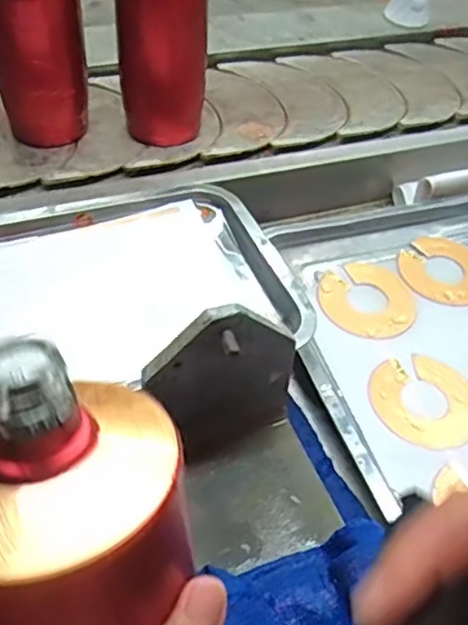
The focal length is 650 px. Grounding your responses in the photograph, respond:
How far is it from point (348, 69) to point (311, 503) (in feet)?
1.854

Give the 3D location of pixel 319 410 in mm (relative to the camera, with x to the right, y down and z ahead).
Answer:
(62, 71, 479)

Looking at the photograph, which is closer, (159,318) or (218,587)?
(218,587)

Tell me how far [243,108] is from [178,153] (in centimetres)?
11.7

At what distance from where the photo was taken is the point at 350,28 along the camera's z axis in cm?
83.8

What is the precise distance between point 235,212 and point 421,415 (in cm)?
22.0

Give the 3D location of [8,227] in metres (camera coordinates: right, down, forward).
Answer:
(-0.177, -0.067, 0.514)

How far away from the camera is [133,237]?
0.521 m

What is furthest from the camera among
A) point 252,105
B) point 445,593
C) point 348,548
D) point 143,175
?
point 252,105

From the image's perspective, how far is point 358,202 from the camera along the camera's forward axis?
2.302 ft

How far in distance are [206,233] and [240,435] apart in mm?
173

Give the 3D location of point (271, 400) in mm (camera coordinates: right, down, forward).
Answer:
(27, 62, 465)

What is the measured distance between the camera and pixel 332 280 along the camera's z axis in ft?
1.865

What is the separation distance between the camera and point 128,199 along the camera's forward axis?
551 millimetres

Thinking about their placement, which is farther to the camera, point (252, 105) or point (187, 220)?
point (252, 105)

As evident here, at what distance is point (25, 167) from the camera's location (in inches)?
23.99

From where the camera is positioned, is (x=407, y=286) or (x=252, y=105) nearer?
(x=407, y=286)

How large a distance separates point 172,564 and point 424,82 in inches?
27.90

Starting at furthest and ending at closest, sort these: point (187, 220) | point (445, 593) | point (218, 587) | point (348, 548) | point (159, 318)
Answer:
point (187, 220) > point (159, 318) > point (348, 548) > point (218, 587) > point (445, 593)

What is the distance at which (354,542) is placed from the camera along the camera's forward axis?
0.389 m

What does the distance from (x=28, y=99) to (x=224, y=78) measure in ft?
0.793

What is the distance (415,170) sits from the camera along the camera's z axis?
702 millimetres

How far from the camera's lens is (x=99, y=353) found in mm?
457
